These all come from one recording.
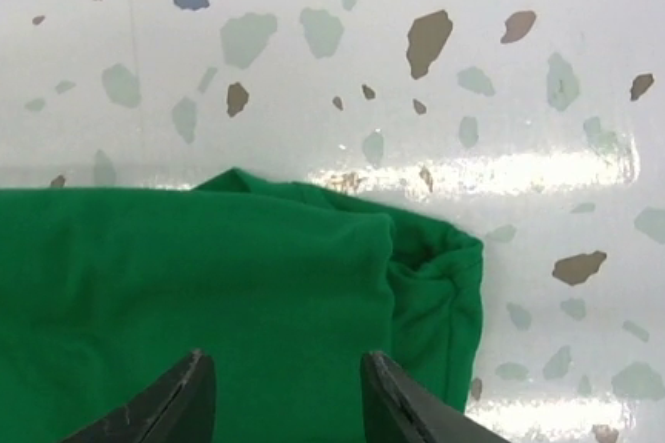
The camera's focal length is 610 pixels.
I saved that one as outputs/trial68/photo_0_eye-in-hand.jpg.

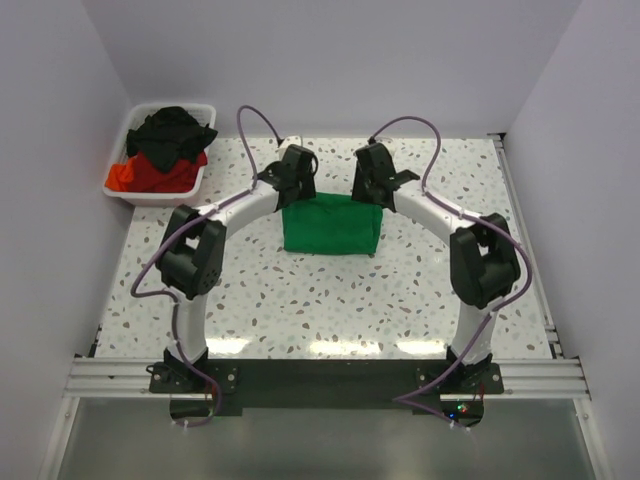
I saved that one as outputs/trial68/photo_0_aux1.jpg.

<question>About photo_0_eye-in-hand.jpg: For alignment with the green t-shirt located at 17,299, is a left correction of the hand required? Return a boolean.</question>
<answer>True</answer>
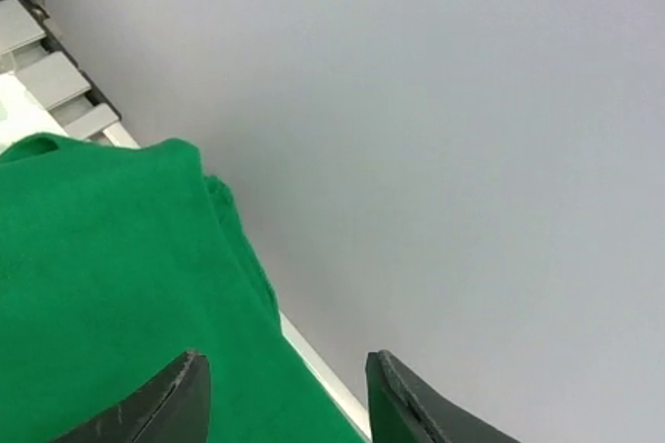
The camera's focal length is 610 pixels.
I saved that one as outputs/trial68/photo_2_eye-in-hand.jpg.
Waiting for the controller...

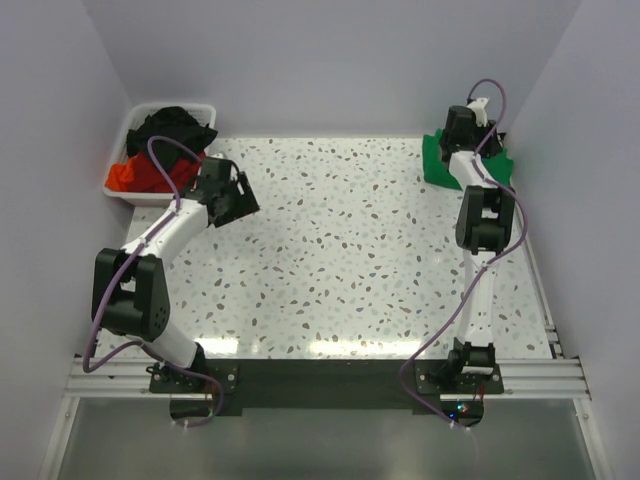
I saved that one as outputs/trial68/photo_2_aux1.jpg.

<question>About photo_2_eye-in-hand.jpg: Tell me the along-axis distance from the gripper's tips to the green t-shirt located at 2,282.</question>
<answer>47 millimeters.</answer>
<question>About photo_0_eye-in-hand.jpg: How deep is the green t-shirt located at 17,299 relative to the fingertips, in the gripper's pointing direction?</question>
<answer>53 millimeters.</answer>
